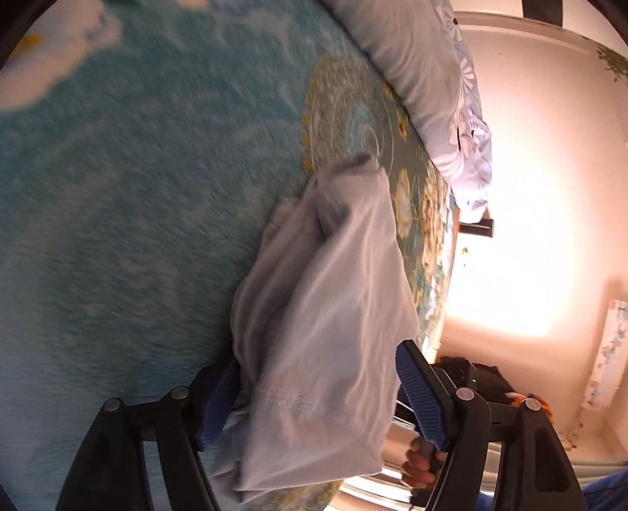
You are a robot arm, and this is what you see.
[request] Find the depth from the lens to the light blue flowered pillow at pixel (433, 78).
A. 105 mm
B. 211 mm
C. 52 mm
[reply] B.
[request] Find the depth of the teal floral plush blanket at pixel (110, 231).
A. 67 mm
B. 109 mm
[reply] A.
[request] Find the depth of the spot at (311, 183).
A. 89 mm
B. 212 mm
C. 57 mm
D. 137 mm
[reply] D.
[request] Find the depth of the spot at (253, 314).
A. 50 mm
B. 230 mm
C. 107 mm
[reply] C.
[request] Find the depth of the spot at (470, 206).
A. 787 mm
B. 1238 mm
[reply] A.
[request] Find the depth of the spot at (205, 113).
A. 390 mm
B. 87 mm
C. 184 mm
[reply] B.
